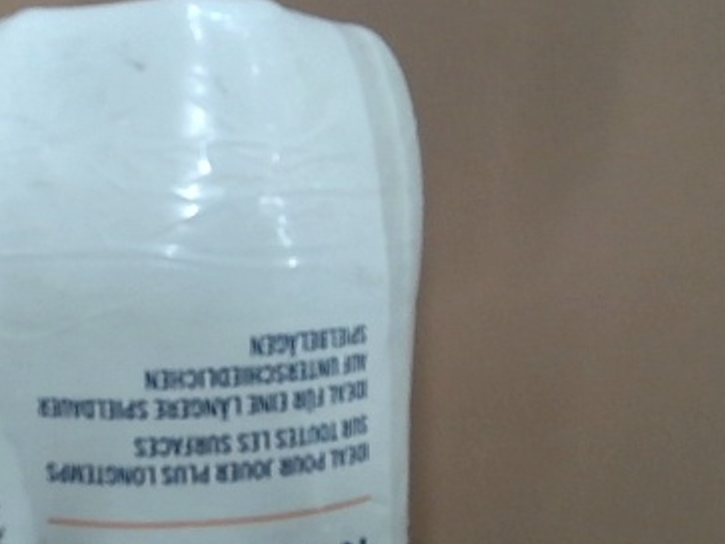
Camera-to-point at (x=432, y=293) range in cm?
About 23.3 centimeters.
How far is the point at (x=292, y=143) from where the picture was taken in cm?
About 9.8 centimeters.
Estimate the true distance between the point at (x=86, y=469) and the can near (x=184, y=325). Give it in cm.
About 2.1 centimeters.
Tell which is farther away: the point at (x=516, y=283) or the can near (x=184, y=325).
The point at (x=516, y=283).
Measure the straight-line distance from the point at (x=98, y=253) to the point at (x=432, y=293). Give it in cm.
About 15.3 centimeters.
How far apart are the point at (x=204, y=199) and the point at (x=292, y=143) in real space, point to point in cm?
About 1.4 centimeters.
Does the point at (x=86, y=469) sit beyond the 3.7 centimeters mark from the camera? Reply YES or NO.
YES.
